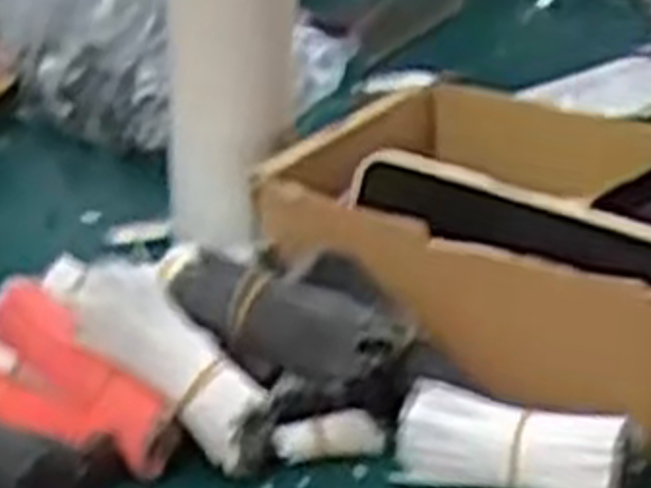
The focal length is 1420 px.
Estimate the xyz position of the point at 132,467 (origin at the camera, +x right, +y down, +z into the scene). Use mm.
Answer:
(-75, 87, 551)

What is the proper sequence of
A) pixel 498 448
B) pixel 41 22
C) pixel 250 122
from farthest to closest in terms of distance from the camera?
1. pixel 41 22
2. pixel 250 122
3. pixel 498 448

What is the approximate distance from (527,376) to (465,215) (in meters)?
0.074

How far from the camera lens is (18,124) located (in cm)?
85.9

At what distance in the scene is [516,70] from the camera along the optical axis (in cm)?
109.1

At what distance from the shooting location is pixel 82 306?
21.37 inches

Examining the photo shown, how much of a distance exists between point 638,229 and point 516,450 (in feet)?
0.334

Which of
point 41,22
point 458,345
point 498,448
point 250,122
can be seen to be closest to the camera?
point 498,448

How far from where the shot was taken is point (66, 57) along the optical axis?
2.952 ft

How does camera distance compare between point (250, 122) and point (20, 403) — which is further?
point (250, 122)

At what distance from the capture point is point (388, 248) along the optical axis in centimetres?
59.4

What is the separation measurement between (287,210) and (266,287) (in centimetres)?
5.1

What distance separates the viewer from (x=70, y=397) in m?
0.554

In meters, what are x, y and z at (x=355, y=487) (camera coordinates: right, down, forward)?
(0.012, 0.096, 0.557)

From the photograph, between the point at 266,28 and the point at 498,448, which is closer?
the point at 498,448

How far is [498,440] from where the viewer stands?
0.545 m

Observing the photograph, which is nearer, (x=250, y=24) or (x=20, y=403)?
(x=20, y=403)

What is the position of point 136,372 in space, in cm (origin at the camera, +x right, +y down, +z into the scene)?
(-7.4, 5.0, 55.1)

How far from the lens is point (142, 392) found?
548 mm

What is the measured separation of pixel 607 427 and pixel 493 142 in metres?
0.193

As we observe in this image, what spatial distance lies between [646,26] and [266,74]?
598mm

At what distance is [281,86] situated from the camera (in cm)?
67.2
